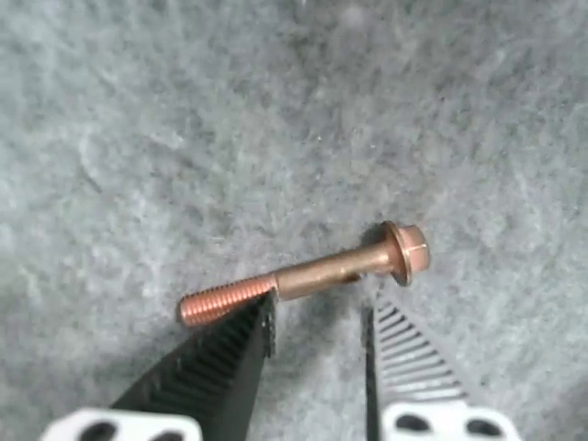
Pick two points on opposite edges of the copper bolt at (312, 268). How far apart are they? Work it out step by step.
Real size: about 6.5 cm
Endpoints: (206, 289), (427, 247)
Apparent size = sqrt((427 - 206)^2 + (289 - 247)^2) = 225 px
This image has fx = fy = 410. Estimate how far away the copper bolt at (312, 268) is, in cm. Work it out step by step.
Distance = focal length * real size / apparent size = 410 * 6.5 / 225 = 11.8 cm
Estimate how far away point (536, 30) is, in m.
0.115
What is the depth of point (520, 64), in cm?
11.8
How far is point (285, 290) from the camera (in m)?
0.121
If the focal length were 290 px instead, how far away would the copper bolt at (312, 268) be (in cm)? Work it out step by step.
Distance = focal length * real size / apparent size = 290 * 6.5 / 225 = 8.4 cm
